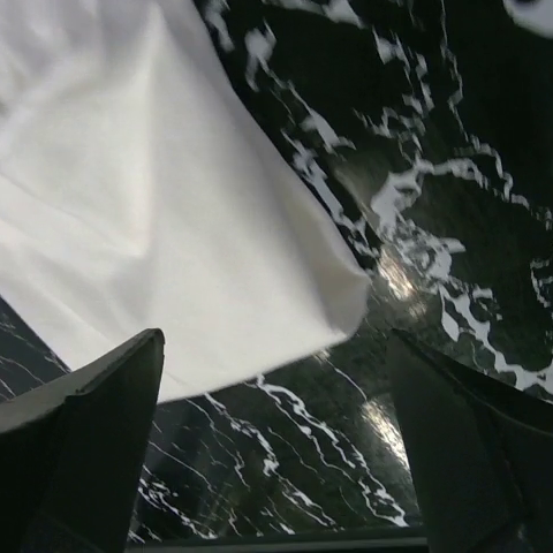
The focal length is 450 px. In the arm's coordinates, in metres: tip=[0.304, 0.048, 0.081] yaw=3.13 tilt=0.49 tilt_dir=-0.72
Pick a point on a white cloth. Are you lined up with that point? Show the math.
White cloth: at (85, 150)
Going straight down, the gripper lands at: (310, 282)
Error right in the picture ≈ -0.102 m
Error up in the picture ≈ 0.043 m
Picture right, in the arm's axes = (cos(yaw), sin(yaw)) = (cos(3.13), sin(3.13)) = (-1.000, 0.012)
Picture up, in the arm's axes = (-sin(yaw), cos(yaw)) = (-0.012, -1.000)
Move = error right × picture right + error up × picture up = -0.102 × (-1.000, 0.012) + 0.043 × (-0.012, -1.000) = (0.101, -0.044) m
Target = tip + move = (0.304, 0.048) + (0.101, -0.044) = (0.405, 0.004) m
Distance to move = √(0.101² + (-0.044)²) = 0.110 m
Lined up (within 0.02 m)? 0.110 ≥ 0.02, so no
